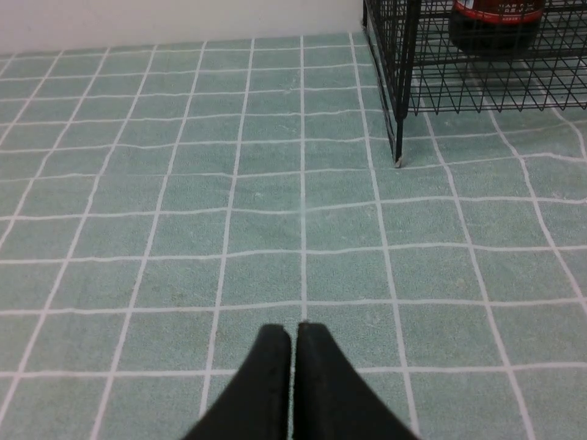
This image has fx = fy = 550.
Can you measure the spot at pixel (x=13, y=336) to the spot at pixel (x=240, y=401)? Measure in meters. Digits only. 0.228
Can you measure the spot at pixel (x=249, y=255) to the spot at pixel (x=197, y=390)? Measure in meters. Digits only. 0.084
The spot at pixel (x=376, y=117) — depth? Measure in meters. Digits only. 0.405
